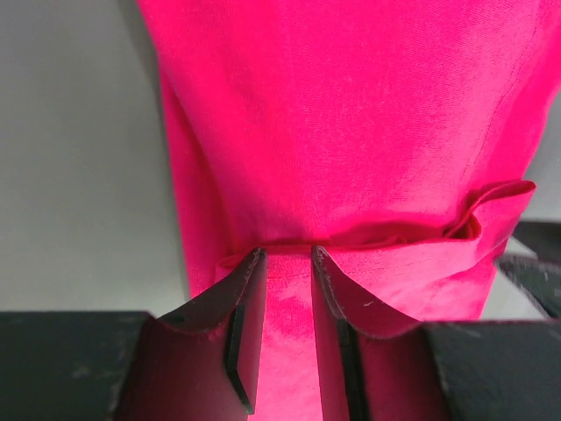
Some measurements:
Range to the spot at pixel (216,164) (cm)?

~12 centimetres.

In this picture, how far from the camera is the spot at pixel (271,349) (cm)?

~17 centimetres.

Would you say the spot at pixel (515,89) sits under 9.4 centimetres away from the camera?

No.

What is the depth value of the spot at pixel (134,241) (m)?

~0.12 metres.

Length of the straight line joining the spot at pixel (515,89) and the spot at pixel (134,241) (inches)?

~8 inches.

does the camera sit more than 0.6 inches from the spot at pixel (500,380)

Yes.

